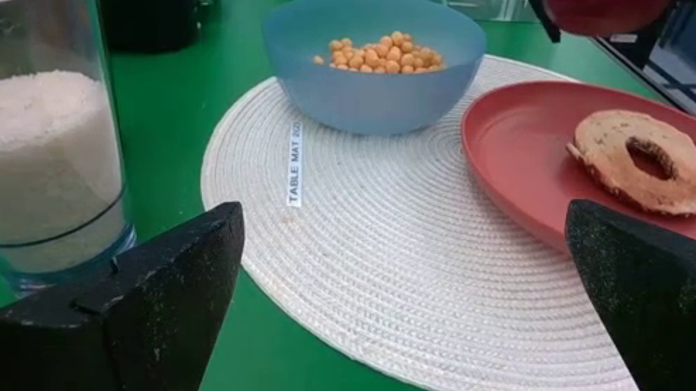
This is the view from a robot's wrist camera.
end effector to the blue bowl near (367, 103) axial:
8.0 inches
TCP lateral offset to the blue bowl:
Left by 0.3 inches
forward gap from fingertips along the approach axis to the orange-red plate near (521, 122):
9.8 inches
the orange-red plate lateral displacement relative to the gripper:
Right by 4.5 inches
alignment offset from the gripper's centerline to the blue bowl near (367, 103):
Left by 0.3 inches, down by 1.0 inches
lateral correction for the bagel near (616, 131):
Right
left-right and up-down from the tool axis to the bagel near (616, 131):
Right by 6.7 inches, down by 1.9 inches
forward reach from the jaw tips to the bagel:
8.4 inches
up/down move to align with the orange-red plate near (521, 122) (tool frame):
Down by 2.1 inches
